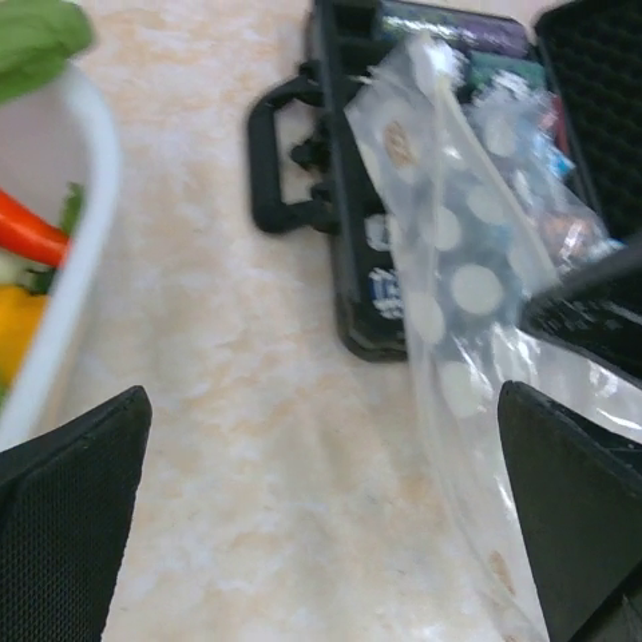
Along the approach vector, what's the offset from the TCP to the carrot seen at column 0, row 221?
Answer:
158 millimeters.
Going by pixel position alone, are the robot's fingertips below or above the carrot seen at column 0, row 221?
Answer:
Below.
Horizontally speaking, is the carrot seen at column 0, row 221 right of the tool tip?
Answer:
No.
